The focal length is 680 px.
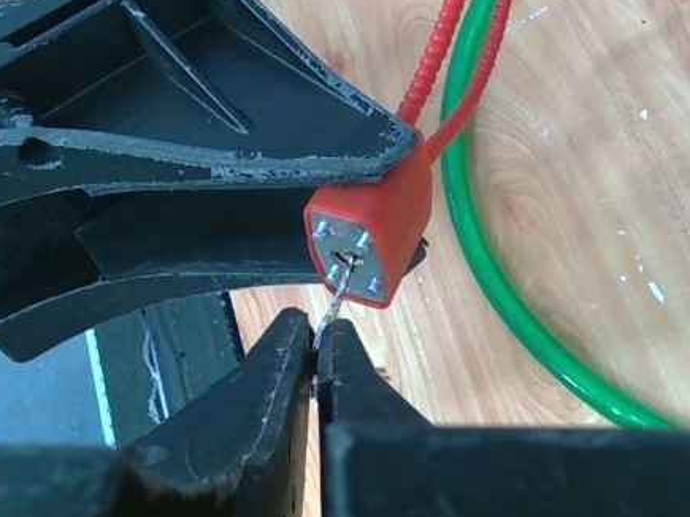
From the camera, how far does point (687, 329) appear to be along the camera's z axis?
25.3 cm

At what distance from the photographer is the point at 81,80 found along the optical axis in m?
0.17

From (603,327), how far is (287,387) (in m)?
0.20

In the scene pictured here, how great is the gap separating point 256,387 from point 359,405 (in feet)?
0.06

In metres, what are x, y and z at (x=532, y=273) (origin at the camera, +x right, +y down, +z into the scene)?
(0.080, 0.006, 0.290)

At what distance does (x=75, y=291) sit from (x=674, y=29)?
0.24m

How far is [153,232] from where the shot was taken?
191 millimetres

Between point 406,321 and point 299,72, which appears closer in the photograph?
point 299,72

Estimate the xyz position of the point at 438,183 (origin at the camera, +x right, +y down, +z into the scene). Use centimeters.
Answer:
(4.4, -3.6, 32.2)

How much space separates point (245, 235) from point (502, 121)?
0.16 meters

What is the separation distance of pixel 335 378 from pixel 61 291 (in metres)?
0.11

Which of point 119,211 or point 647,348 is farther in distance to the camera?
point 647,348

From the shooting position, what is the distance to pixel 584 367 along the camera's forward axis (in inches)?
10.50

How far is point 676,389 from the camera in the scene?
0.25 meters

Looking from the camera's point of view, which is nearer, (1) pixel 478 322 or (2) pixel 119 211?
(2) pixel 119 211

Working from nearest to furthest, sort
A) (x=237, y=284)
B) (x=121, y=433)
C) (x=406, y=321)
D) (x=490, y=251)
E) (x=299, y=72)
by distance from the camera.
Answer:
(x=299, y=72)
(x=237, y=284)
(x=490, y=251)
(x=406, y=321)
(x=121, y=433)

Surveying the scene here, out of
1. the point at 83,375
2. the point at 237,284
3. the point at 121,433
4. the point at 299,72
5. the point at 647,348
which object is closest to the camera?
the point at 299,72

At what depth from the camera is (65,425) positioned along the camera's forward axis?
0.47 meters

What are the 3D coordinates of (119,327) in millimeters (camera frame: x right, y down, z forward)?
(-148, 45, 447)

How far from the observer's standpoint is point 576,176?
0.927 ft

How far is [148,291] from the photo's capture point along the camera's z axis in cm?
19.0

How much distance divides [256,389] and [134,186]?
0.07 meters

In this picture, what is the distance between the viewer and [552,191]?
288mm
